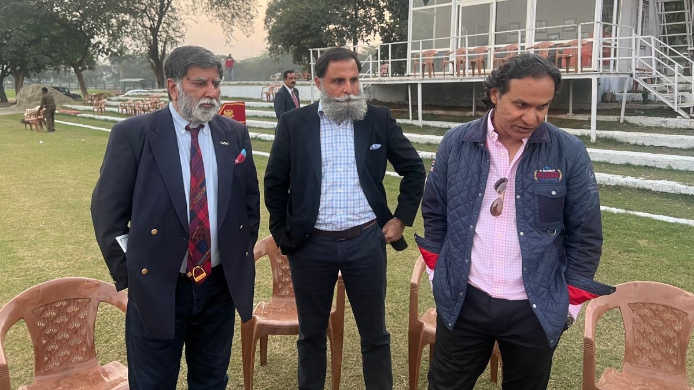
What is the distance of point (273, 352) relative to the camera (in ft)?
11.5

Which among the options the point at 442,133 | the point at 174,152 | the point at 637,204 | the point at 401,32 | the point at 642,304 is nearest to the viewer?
the point at 174,152

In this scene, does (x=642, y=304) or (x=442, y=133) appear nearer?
(x=642, y=304)

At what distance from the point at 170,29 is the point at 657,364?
35.9 m

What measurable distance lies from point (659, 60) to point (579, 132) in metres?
2.44

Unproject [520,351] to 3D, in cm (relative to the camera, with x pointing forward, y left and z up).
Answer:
(201, -69, -62)

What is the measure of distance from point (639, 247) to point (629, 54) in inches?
382

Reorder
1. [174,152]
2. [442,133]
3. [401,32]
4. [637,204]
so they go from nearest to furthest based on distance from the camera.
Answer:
[174,152]
[637,204]
[442,133]
[401,32]

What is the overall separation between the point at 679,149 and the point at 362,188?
29.0ft

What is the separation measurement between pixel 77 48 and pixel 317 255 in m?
33.5

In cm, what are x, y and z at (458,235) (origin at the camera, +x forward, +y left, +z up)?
(206, -45, -16)

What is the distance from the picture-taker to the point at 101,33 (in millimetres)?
31109

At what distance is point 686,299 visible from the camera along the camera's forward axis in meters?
2.43

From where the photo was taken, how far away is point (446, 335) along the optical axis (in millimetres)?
2150

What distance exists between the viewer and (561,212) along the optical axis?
1.93 metres

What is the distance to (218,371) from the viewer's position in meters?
2.39

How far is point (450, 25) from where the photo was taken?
14922mm

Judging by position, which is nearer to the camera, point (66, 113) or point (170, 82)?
point (170, 82)

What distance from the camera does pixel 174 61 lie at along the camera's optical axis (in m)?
2.14

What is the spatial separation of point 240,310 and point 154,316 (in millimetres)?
399

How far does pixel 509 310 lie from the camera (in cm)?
197

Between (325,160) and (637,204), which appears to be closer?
(325,160)

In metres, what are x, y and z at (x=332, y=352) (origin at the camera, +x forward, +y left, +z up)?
(2.99, 0.08, -0.93)
